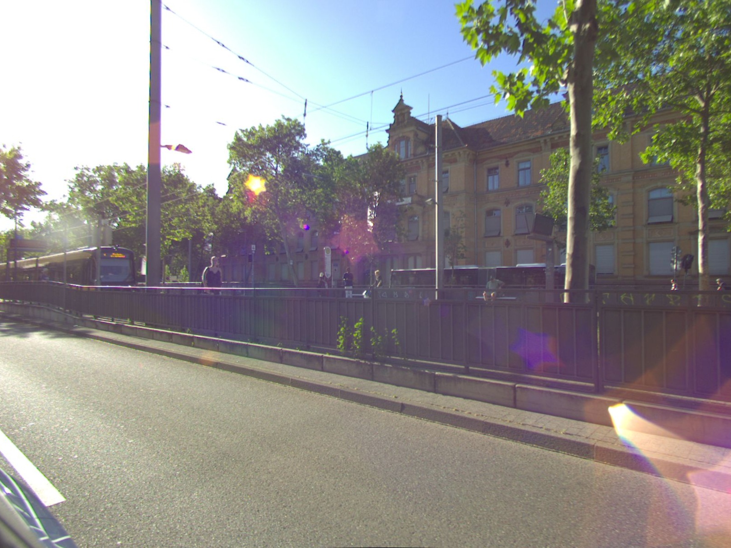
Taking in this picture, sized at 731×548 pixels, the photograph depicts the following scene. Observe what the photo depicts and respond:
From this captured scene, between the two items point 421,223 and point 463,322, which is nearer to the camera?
point 463,322

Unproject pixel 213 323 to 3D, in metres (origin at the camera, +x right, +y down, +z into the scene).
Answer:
(-2.93, 0.93, 8.95)

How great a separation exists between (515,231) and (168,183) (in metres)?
30.8

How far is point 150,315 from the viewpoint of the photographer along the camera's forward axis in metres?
11.1

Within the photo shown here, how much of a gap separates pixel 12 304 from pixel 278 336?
20202 millimetres

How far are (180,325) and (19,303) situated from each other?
55.3ft

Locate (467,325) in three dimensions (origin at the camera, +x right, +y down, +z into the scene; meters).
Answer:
(1.14, 0.56, 5.04)

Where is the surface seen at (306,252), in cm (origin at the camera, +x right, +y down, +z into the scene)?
(-808, -283, 6321)

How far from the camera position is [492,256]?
1731 inches

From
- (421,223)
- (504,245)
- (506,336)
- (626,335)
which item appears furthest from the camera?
(421,223)

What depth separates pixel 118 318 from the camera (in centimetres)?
1259

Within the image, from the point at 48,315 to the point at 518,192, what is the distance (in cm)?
3682

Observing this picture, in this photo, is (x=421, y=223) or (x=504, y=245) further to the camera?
(x=421, y=223)

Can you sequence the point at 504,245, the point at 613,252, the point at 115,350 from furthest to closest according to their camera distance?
1. the point at 504,245
2. the point at 613,252
3. the point at 115,350

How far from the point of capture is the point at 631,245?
1381 inches

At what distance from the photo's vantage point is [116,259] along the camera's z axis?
90.8 feet

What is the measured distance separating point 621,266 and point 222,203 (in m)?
42.2

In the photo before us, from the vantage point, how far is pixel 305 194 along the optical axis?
39187mm

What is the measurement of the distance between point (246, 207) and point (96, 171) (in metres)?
50.1

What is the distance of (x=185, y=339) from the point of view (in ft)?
31.0

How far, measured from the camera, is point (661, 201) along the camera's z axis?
34.0 m

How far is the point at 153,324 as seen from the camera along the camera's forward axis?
434 inches

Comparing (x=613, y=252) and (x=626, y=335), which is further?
(x=613, y=252)
